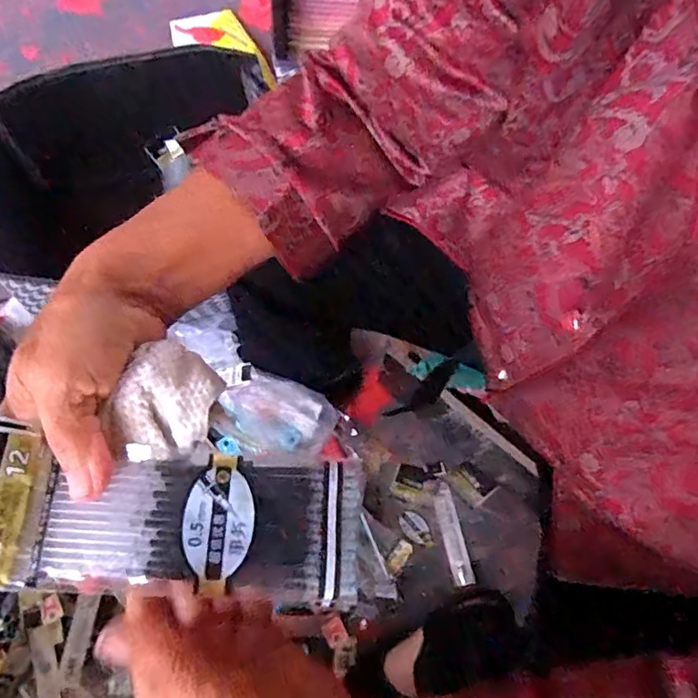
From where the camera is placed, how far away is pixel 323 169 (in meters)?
0.300

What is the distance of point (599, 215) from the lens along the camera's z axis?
0.722 feet

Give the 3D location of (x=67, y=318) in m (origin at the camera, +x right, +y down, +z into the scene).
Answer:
(-0.121, -0.011, 0.223)

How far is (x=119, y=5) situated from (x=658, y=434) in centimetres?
119.3

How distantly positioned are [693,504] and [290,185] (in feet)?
0.784

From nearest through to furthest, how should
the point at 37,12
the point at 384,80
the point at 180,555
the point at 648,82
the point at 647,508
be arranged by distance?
the point at 648,82 < the point at 180,555 < the point at 647,508 < the point at 384,80 < the point at 37,12

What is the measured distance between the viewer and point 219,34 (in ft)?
3.291

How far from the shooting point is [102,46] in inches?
40.60

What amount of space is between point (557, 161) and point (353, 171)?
0.124m

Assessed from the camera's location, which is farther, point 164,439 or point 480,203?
point 480,203

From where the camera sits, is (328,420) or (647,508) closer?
(647,508)

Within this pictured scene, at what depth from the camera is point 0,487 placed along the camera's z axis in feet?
0.690

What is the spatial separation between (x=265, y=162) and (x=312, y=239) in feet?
0.164

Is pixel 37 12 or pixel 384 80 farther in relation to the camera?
pixel 37 12

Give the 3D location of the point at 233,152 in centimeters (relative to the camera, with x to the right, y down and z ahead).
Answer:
(-6.3, -10.1, 28.8)

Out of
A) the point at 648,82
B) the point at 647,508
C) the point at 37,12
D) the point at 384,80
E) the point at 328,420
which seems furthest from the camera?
the point at 37,12

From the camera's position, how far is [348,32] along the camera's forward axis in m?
0.293

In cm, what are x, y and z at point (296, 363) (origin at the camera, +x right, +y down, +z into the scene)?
(-7.7, 2.5, 73.9)

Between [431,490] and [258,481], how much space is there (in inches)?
20.56

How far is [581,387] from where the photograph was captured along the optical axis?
25.5 cm

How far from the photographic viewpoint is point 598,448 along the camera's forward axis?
0.262m

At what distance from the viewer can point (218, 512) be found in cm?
22.6

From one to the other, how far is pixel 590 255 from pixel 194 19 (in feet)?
3.400
